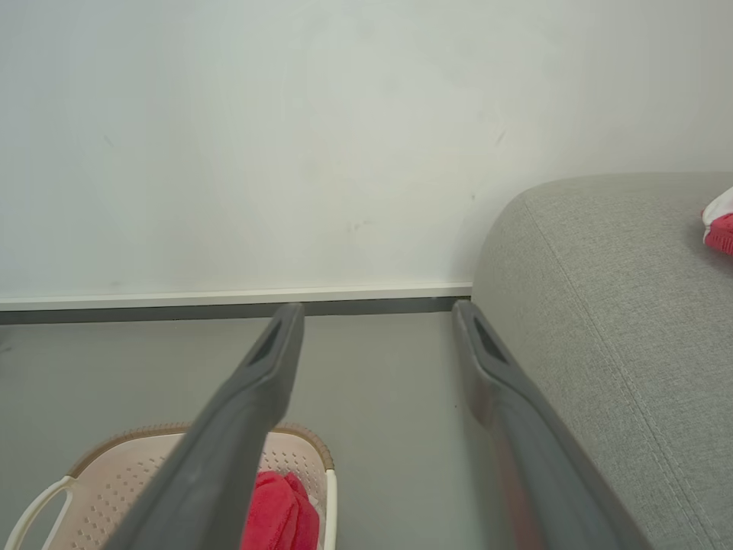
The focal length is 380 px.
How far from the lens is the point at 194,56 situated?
0.48 m

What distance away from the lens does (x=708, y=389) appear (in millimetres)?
206

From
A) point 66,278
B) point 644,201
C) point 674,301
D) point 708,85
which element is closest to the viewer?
point 674,301

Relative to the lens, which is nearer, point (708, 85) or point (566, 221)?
point (566, 221)

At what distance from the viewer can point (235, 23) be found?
451 mm

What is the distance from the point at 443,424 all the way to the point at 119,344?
2.010 ft

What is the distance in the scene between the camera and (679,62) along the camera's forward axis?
448 mm

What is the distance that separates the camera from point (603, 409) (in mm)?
238

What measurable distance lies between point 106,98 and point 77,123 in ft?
0.21

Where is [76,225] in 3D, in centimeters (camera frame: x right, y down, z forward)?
(-48.5, -8.2, 63.4)

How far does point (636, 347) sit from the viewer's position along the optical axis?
0.803 ft

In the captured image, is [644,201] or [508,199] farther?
[508,199]

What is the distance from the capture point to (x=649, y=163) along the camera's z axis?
533mm

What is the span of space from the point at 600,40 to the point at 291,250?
542 millimetres

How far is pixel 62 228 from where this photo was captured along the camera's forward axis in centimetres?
63.6

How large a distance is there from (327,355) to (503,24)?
1.827ft

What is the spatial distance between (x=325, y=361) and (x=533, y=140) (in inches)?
19.11

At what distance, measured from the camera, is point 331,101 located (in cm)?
50.3

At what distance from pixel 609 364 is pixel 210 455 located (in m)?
0.27

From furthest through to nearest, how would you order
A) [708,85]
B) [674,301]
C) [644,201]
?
[708,85] → [644,201] → [674,301]

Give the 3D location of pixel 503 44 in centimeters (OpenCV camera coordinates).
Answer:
(17.2, -29.1, 45.1)

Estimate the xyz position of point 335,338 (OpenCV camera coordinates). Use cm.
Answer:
(-5.8, 11.8, 69.7)

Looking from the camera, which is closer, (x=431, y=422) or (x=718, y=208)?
(x=718, y=208)
